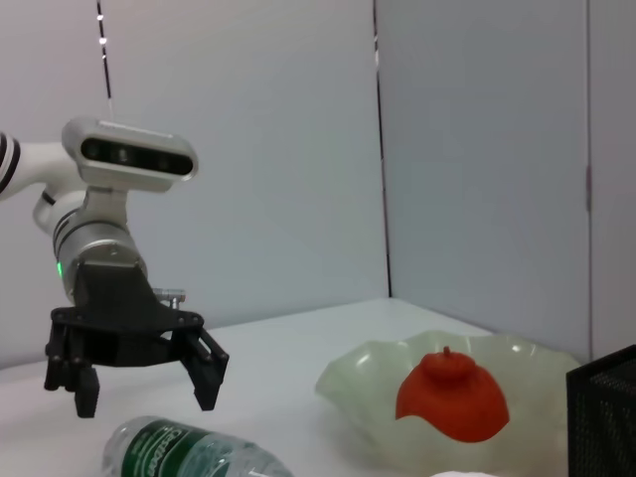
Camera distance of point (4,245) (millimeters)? About 800 mm.
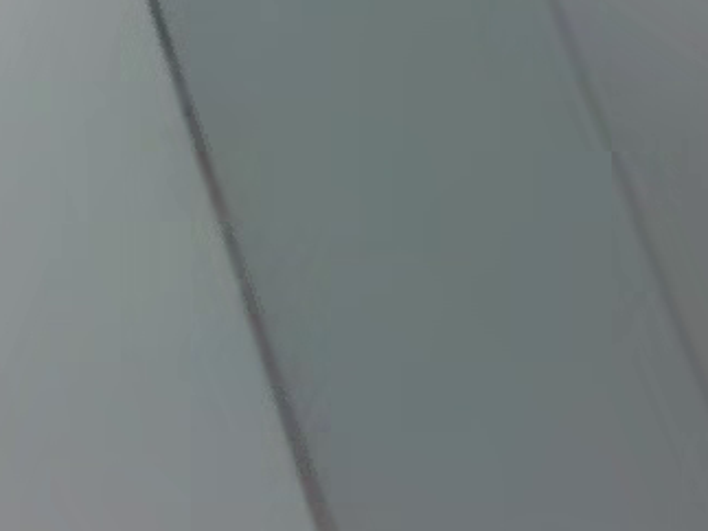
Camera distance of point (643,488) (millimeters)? About 678 mm.
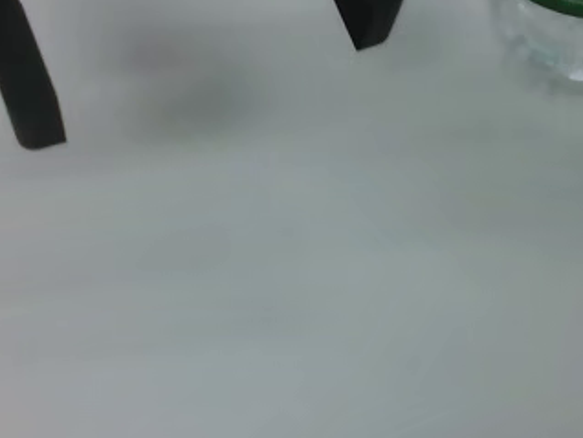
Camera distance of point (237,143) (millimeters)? About 291 mm.
